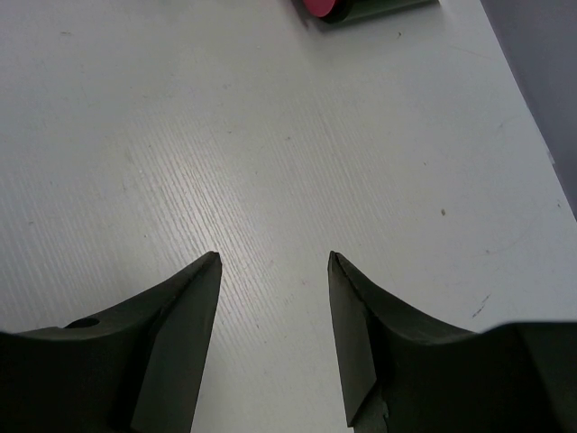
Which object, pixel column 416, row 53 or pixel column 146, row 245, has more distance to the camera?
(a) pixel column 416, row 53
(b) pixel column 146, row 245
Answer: (a)
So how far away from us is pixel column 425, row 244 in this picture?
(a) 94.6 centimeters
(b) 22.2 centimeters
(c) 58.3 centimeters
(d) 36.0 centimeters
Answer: (d)
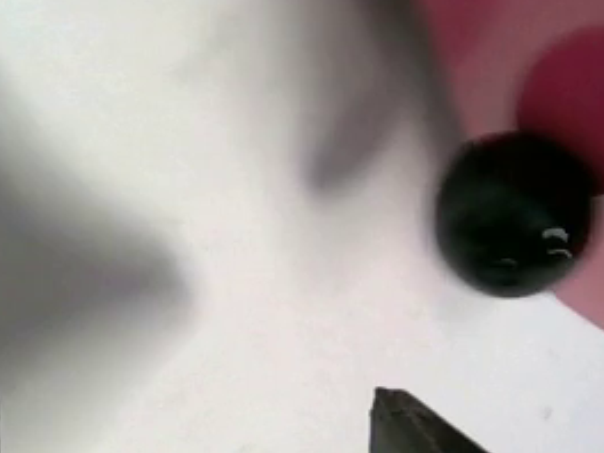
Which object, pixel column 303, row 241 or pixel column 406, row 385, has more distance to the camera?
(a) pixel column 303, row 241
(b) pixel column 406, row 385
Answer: (b)
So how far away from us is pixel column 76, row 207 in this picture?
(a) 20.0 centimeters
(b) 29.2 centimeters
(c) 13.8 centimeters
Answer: (c)
